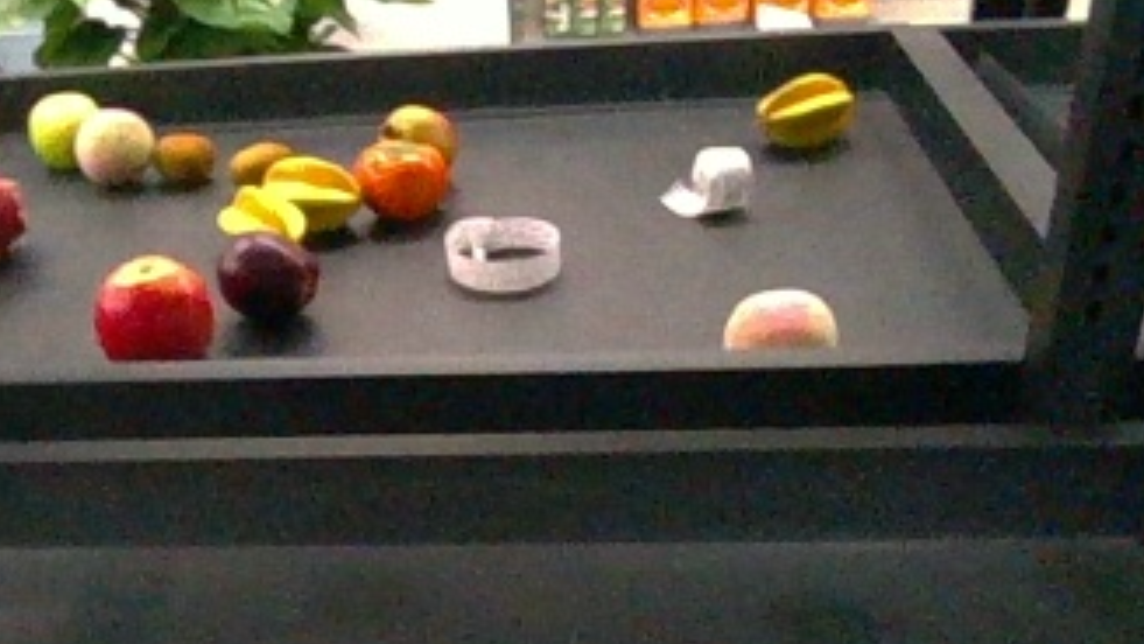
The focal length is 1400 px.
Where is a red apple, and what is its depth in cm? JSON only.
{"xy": [152, 309], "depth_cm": 108.4}
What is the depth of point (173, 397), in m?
0.966
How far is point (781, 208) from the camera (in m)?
1.275
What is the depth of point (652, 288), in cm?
116.3
